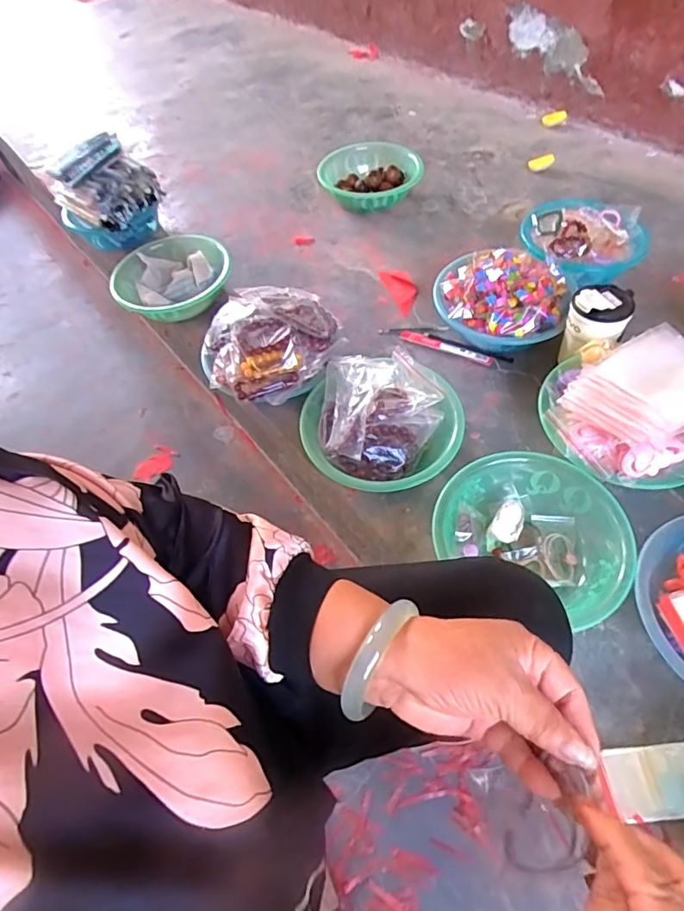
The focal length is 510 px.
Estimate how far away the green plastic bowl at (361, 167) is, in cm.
120.8
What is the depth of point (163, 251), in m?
1.003
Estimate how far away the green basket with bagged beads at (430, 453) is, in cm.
76.6
